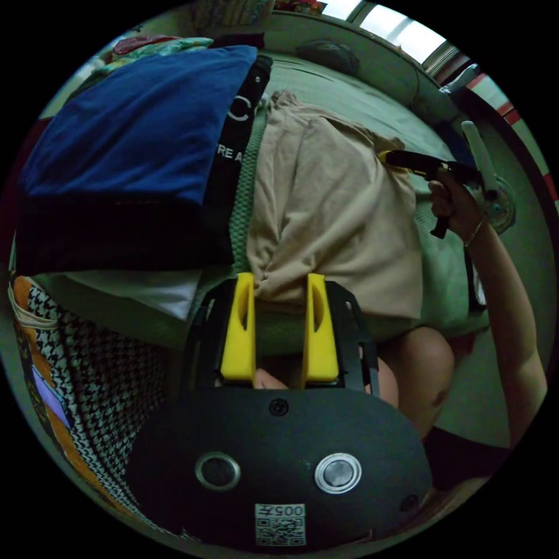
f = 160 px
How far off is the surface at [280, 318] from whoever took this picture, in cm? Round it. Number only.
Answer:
24
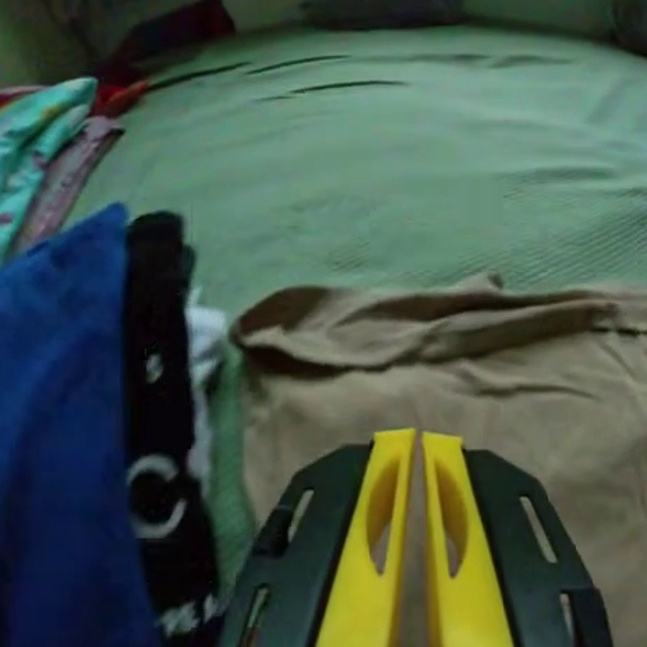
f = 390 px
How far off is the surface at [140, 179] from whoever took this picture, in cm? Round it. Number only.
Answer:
72
